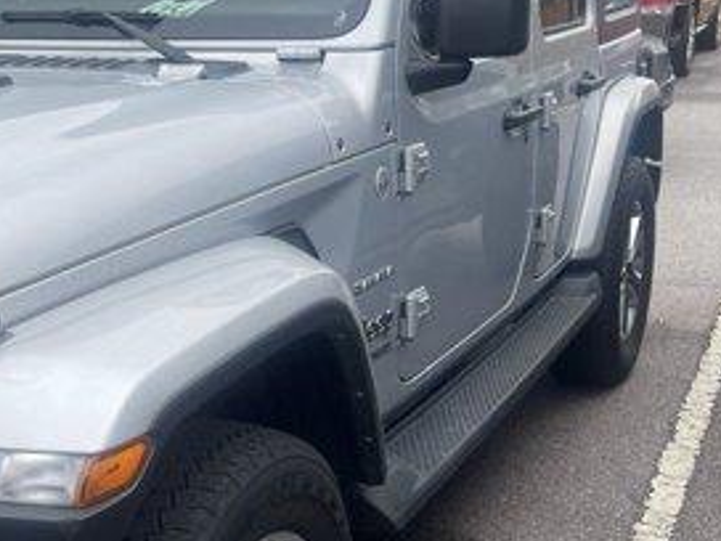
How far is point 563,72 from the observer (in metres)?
4.72

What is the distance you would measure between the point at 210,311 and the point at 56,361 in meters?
0.33

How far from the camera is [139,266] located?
2.41 meters

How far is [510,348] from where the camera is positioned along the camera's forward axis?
4361 mm

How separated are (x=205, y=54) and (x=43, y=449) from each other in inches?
62.8

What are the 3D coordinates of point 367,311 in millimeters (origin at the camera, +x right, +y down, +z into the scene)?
(13, 91, 3183)

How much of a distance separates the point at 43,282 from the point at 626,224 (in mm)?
3455

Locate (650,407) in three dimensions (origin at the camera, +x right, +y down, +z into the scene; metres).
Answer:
(1.05, 0.50, 5.40)

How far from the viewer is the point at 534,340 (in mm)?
4455

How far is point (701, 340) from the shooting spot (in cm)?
630

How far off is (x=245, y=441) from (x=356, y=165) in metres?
0.94

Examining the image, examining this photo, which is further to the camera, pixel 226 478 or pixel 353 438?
pixel 353 438

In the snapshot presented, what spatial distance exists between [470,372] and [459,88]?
84cm

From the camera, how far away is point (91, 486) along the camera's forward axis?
1.89 metres

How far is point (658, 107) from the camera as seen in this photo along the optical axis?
19.0 ft

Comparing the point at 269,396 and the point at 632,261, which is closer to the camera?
the point at 269,396

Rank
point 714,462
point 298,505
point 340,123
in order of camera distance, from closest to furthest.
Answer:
point 298,505
point 340,123
point 714,462

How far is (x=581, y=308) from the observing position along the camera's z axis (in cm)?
483

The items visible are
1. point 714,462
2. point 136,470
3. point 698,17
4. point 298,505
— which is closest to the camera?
point 136,470

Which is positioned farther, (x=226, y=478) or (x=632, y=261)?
(x=632, y=261)

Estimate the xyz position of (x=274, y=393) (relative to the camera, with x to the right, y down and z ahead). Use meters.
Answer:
(-0.17, 0.24, 2.77)

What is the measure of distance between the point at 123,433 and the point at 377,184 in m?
1.41

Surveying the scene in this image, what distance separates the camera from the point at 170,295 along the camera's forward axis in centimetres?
232
